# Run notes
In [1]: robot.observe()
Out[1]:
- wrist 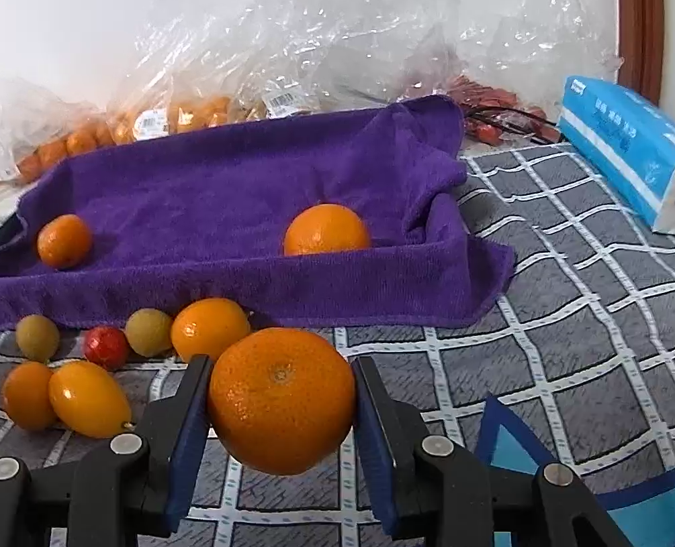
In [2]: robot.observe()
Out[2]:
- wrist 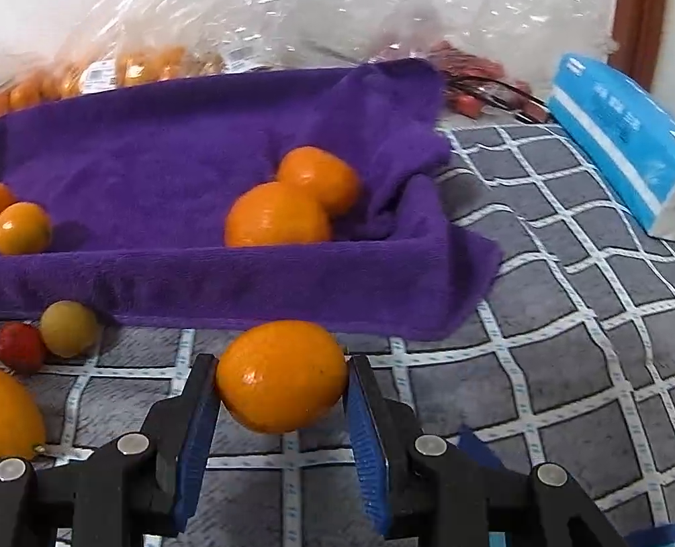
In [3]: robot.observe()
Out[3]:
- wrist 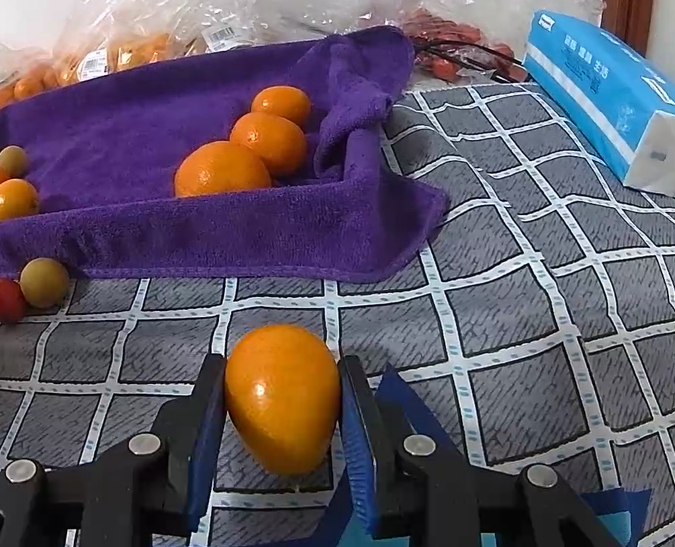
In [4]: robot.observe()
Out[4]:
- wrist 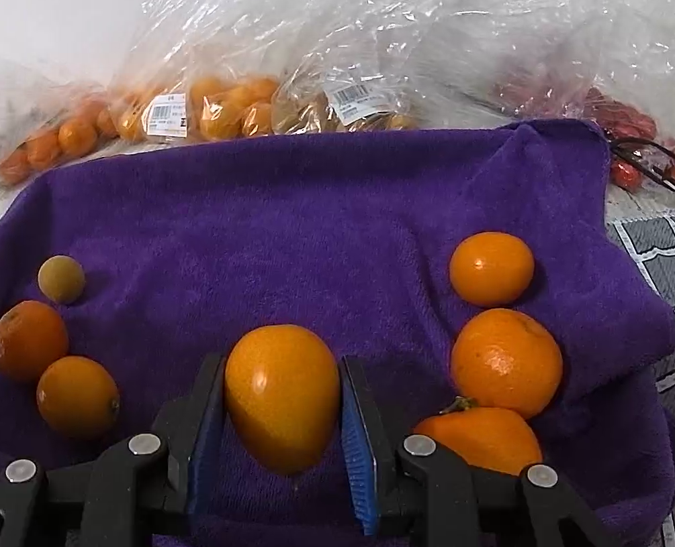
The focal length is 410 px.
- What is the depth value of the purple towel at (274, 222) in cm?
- 22.6 cm
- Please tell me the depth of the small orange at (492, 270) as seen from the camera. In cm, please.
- 15.8 cm
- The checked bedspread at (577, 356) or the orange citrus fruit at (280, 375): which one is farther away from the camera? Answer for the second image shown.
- the checked bedspread
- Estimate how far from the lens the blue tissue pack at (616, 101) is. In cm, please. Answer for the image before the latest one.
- 19.0 cm
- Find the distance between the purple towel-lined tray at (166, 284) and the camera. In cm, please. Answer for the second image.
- 14.8 cm
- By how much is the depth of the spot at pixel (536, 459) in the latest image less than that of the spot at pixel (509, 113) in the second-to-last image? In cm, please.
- 15.7 cm
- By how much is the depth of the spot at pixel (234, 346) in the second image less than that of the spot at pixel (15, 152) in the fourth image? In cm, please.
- 19.3 cm
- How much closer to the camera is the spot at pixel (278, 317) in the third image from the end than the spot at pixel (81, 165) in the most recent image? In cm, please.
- 8.1 cm
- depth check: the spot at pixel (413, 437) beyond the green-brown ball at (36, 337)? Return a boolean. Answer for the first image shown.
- false
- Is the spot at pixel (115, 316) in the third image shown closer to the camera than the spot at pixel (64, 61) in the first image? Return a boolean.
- true
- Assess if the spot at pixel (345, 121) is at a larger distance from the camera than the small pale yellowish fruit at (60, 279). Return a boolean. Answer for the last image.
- true
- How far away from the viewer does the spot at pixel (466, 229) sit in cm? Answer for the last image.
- 19.8 cm
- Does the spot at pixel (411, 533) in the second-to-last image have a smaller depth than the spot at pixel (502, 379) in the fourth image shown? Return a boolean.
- true
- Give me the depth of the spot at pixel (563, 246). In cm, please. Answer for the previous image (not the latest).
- 16.8 cm
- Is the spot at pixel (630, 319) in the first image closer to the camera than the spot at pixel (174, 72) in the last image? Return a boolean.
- true
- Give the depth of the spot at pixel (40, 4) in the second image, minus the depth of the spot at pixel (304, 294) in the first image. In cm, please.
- 14.9 cm
